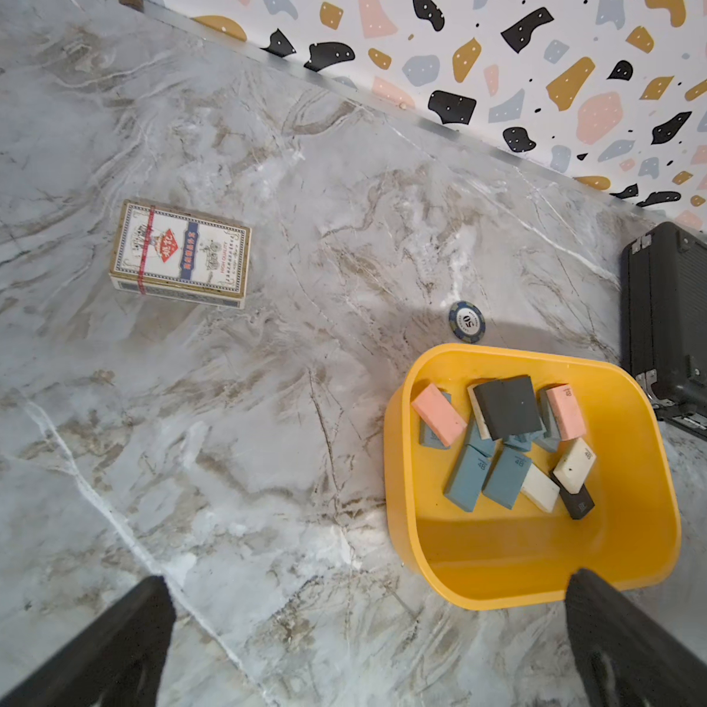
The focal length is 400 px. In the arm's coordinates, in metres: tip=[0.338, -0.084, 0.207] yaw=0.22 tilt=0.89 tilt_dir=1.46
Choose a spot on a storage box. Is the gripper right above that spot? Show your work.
Storage box: at (515, 551)
Going straight down, the gripper lands at: (262, 550)
Gap right in the picture: about 0.204 m
Gap up in the picture: about -0.006 m
Picture right, in the arm's axes = (cos(yaw), sin(yaw)) = (cos(0.22), sin(0.22)) = (0.976, 0.218)
Picture up, in the arm's axes = (-sin(yaw), cos(yaw)) = (-0.218, 0.976)
Move = gap right * picture right + gap up * picture up = 0.204 * (0.976, 0.218) + (-0.006) * (-0.218, 0.976) = (0.200, 0.039) m
Target = tip + move = (0.338, -0.084) + (0.200, 0.039) = (0.538, -0.045) m
Length of the move = sqrt(0.200^2 + 0.039^2) = 0.204 m
Lined up (within 0.02 m)? 0.204 >= 0.02, so no
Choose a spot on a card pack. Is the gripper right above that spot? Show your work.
Card pack: at (180, 254)
Going straight down, the gripper lands at: (262, 550)
Gap right in the picture: about -0.077 m
Gap up in the picture: about 0.185 m
Picture right, in the arm's axes = (cos(yaw), sin(yaw)) = (cos(0.22), sin(0.22)) = (0.976, 0.218)
Picture up, in the arm's axes = (-sin(yaw), cos(yaw)) = (-0.218, 0.976)
Move = gap right * picture right + gap up * picture up = -0.077 * (0.976, 0.218) + 0.185 * (-0.218, 0.976) = (-0.115, 0.164) m
Target = tip + move = (0.338, -0.084) + (-0.115, 0.164) = (0.223, 0.080) m
Length of the move = sqrt((-0.115)^2 + 0.164^2) = 0.200 m
Lined up (within 0.02 m)? 0.200 >= 0.02, so no
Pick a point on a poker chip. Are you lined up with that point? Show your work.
Poker chip: at (466, 320)
Going straight down, the gripper lands at: (262, 550)
Gap right in the picture: about 0.174 m
Gap up in the picture: about 0.187 m
Picture right, in the arm's axes = (cos(yaw), sin(yaw)) = (cos(0.22), sin(0.22)) = (0.976, 0.218)
Picture up, in the arm's axes = (-sin(yaw), cos(yaw)) = (-0.218, 0.976)
Move = gap right * picture right + gap up * picture up = 0.174 * (0.976, 0.218) + 0.187 * (-0.218, 0.976) = (0.129, 0.220) m
Target = tip + move = (0.338, -0.084) + (0.129, 0.220) = (0.467, 0.136) m
Length of the move = sqrt(0.129^2 + 0.220^2) = 0.255 m
Lined up (within 0.02 m)? 0.255 >= 0.02, so no
